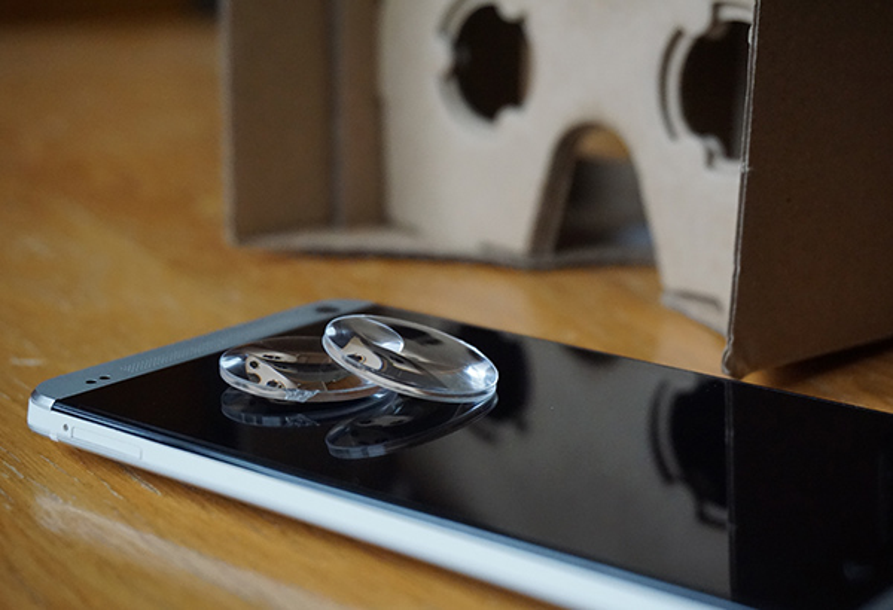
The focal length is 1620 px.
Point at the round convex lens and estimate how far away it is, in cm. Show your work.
Pixel: (410, 359)
Edge pixels: (325, 334), (494, 383)
Apparent size = sqrt((494 - 325)**2 + (383 - 334)**2) = 176 px
Real size ~ 2.5 cm
Distance = focal length * real size / apparent size = 1620 * 2.5 / 176 = 23.0 cm
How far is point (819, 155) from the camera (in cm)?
25.8
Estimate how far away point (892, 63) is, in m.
0.263
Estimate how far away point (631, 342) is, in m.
0.293
